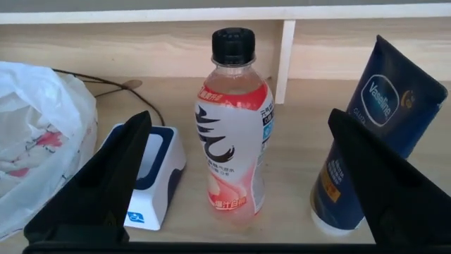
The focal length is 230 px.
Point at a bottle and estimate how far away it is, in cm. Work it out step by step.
Pixel: (235, 102)
Endpoints: (196, 125), (273, 125)
Span in pixels = 273 - 196 = 77 px
Actual span ≈ 6.0 cm
Distance = focal length · actual span / span in pixels = 230 · 6.0 / 77 = 17.9 cm
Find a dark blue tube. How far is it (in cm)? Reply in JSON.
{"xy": [399, 96], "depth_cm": 15.1}
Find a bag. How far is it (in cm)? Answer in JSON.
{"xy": [47, 101], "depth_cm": 40.6}
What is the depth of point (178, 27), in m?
0.48
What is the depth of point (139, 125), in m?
0.10
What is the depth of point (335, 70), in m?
0.51
